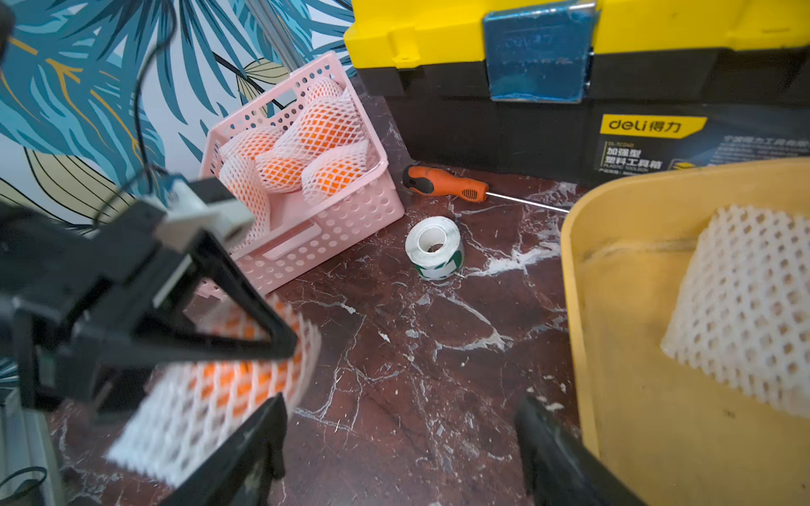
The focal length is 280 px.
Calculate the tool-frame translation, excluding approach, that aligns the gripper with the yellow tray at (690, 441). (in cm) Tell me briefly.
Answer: Shift 16.7 centimetres right and 7.7 centimetres down.
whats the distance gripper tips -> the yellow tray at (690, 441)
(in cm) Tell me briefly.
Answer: 18.8 centimetres.
